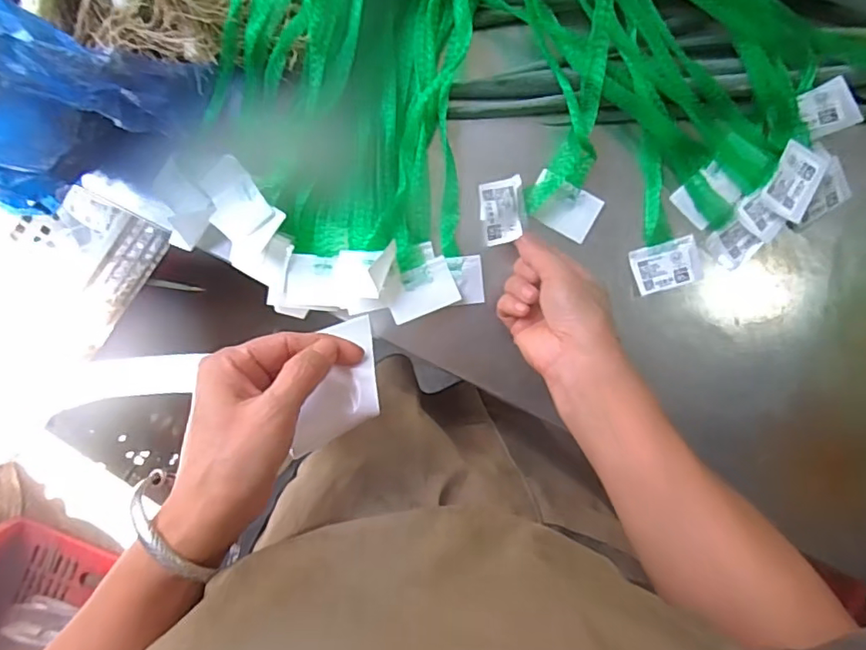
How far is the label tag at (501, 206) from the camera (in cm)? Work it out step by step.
Edge pixels: (499, 180), (505, 244)
Actual size ~ 5.2 cm
Size in pixels = sqrt((505 - 499)**2 + (244 - 180)**2) = 64 px
Focal length ~ 560 px
Distance = focal length * actual size / size in pixels = 560 * 5.2 / 64 = 45.5 cm
